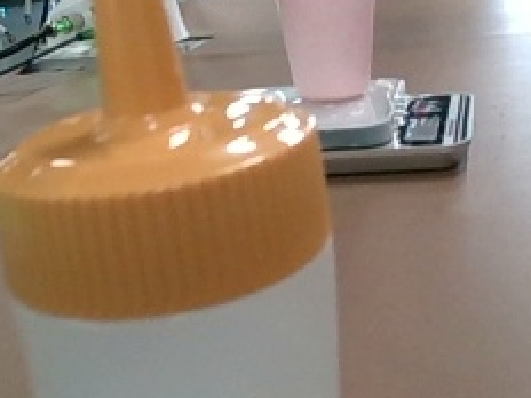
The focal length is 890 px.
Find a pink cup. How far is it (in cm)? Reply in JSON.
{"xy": [328, 19], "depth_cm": 64.2}
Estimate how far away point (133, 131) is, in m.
0.132
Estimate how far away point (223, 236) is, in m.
0.120
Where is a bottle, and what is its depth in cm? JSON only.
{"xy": [179, 344], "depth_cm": 12.3}
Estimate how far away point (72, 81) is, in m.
1.113
